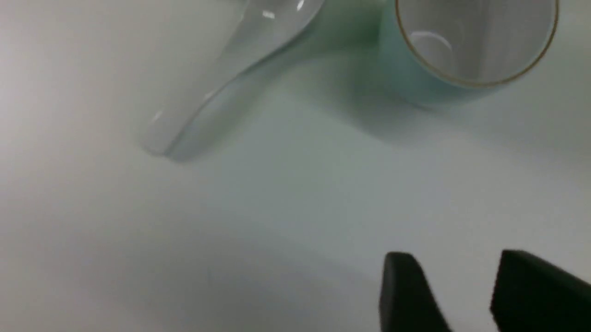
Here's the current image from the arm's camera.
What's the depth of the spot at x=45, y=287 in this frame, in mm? About 238 millimetres.
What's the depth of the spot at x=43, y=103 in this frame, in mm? About 247 millimetres.
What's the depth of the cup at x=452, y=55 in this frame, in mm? About 259 millimetres.
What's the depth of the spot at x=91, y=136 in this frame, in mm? About 246 millimetres.
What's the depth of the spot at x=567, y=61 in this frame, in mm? About 261 millimetres.
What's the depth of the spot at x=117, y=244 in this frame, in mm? About 241 millimetres.
